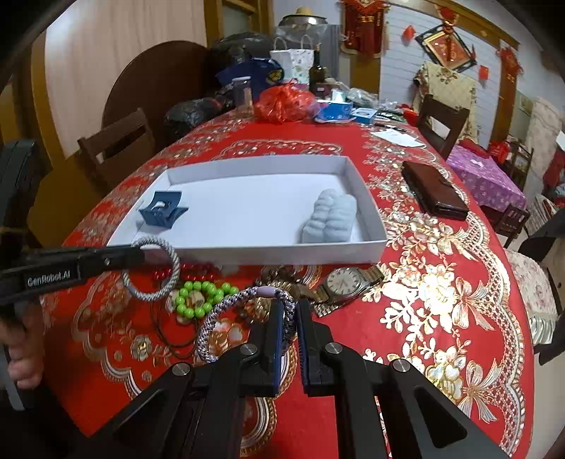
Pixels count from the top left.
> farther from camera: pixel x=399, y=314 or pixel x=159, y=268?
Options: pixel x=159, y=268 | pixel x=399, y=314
pixel x=159, y=268
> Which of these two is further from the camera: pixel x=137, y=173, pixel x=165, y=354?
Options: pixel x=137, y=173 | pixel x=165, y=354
pixel x=137, y=173
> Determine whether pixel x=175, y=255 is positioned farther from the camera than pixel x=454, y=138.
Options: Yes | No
No
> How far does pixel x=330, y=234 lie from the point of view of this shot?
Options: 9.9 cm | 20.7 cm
20.7 cm
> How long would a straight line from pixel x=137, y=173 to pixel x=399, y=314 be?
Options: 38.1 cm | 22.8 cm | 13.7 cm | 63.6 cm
63.6 cm
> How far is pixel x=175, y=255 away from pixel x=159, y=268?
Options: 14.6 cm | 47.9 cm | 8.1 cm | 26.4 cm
8.1 cm
